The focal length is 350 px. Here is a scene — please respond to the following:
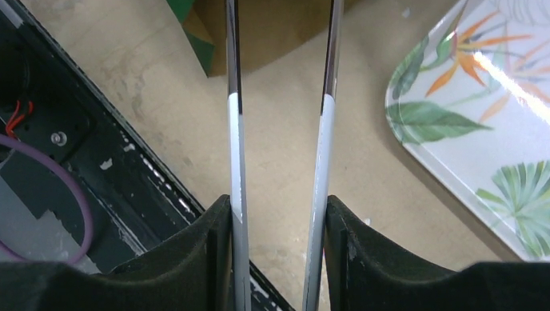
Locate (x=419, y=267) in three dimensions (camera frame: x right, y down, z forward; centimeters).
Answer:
(3.1, 2.4, 7.2)

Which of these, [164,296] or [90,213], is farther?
[90,213]

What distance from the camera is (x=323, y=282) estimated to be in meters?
0.28

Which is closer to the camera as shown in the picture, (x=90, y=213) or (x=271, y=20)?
(x=271, y=20)

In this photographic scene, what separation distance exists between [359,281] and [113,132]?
1.011 ft

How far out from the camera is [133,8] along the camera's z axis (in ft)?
1.05

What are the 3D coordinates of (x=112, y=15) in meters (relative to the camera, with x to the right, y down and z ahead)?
(-0.151, -0.130, 0.326)

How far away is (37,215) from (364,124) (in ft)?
1.07

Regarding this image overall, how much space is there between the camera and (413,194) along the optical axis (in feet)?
0.87

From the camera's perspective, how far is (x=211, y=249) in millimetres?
88

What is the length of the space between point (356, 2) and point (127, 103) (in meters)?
0.22

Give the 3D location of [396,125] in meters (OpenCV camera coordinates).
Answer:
(0.090, -0.022, 0.254)

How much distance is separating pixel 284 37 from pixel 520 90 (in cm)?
18.1

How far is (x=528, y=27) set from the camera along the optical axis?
0.787 ft

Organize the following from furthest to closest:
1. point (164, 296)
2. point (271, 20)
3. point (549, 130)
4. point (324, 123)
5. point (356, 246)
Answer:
point (271, 20), point (549, 130), point (324, 123), point (356, 246), point (164, 296)

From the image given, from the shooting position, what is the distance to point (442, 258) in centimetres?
26.2

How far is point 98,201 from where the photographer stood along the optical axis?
0.33m

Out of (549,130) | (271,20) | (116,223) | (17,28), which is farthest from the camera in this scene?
(17,28)

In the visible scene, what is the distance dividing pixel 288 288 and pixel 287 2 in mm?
238

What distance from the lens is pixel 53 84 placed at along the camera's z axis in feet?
1.09

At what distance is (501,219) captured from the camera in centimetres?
24.7

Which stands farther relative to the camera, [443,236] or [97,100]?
[97,100]

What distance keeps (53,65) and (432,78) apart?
0.34m
